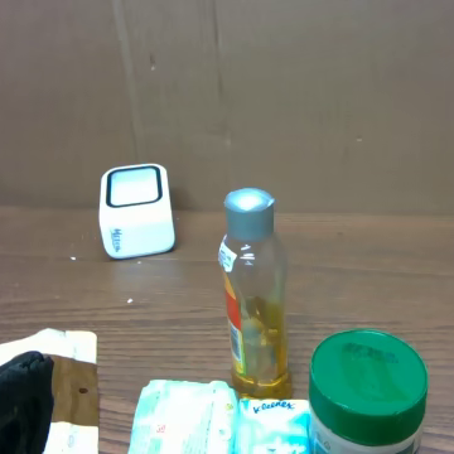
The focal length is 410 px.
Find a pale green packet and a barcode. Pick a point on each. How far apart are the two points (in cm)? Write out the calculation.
Pale green packet: pixel (186, 414), depth ≈ 27.2 cm
Barcode: pixel (233, 329), depth ≈ 28.8 cm
Difference in the image plane ≈ 6.1 cm
Depth difference = 28.8 - 27.2 = 1.6 cm
Straight-line distance = √(difference in the image plane² + depth difference²) = √(6.1² + 1.6²) = 6.3 cm
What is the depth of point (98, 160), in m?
0.662
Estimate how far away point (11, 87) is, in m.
0.639
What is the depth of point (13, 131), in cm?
67.1
